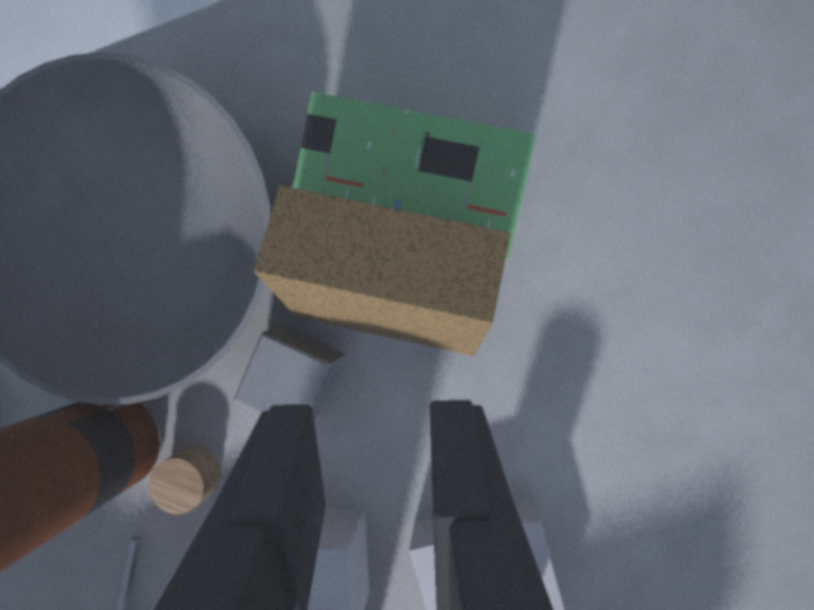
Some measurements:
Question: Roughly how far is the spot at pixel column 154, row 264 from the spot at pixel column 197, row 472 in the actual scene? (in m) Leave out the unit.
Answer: 0.11

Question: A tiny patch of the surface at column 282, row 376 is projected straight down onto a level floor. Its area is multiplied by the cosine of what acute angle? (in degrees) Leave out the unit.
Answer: 0

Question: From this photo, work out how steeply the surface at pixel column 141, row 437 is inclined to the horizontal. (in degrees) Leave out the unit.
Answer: 90

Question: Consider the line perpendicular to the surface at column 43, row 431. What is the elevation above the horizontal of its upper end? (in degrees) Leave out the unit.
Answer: 0

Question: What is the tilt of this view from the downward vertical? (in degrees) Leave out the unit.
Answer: 6

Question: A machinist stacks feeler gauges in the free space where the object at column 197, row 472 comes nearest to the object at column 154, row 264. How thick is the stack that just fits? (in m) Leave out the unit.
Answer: 0.04

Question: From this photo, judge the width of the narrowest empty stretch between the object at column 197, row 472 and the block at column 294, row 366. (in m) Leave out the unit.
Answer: 0.05

